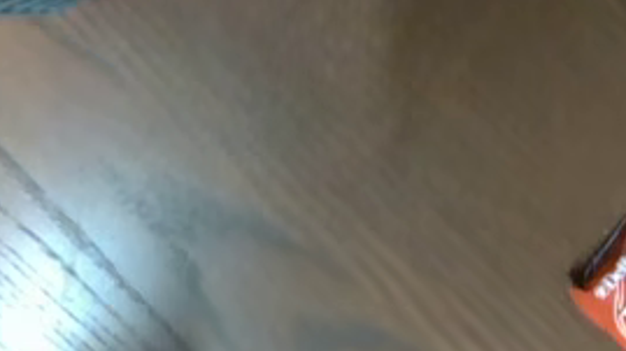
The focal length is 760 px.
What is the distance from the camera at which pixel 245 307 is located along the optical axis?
1.207 ft

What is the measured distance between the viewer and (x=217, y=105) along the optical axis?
35.9 centimetres

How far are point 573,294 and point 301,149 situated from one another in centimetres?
14.7

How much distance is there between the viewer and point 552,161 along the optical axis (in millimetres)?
370

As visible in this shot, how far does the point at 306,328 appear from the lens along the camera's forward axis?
1.215 ft

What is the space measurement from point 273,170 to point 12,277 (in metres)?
0.138

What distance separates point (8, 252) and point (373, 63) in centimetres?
19.8

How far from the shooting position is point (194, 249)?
36.4cm

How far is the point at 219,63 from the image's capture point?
35.7cm

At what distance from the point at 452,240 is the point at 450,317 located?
3.8cm

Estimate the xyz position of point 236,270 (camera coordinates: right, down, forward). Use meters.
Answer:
(-0.038, 0.047, 0.366)

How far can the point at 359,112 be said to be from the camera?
0.363 metres

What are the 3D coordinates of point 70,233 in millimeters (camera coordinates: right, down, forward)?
(-118, 28, 360)

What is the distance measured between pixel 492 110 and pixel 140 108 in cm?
16.7

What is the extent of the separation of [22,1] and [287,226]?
0.159 meters

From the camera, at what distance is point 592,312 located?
363mm

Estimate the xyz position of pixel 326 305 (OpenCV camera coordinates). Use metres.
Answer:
(0.006, 0.064, 0.370)

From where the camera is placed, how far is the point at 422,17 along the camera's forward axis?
1.184 feet
